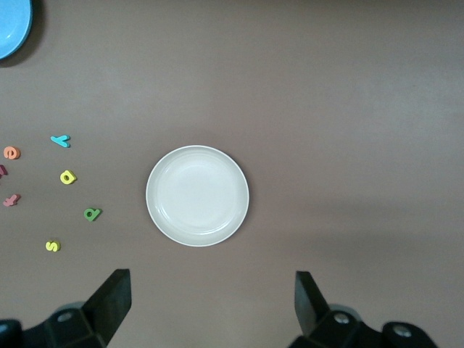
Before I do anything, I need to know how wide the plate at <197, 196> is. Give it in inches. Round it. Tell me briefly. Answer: 8in wide.
